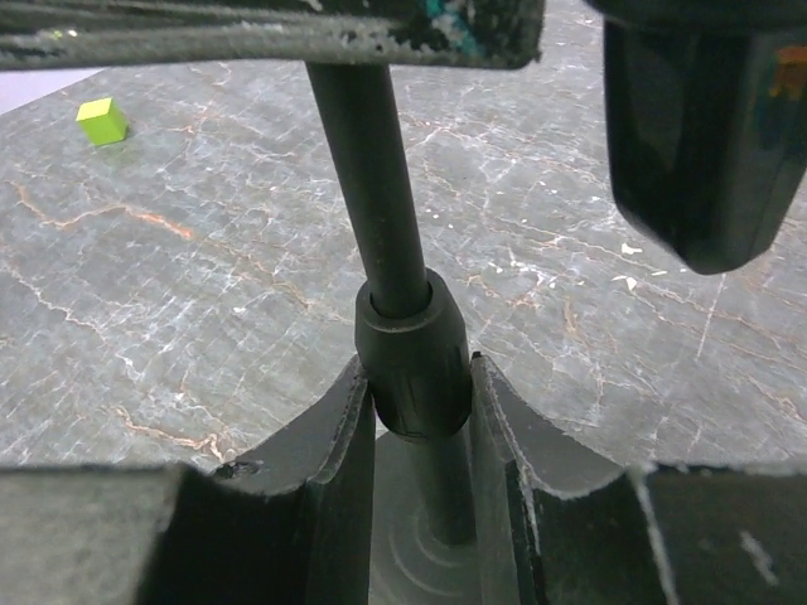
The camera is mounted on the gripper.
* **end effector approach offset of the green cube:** 0.299 metres
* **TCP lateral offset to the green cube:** left: 0.258 metres
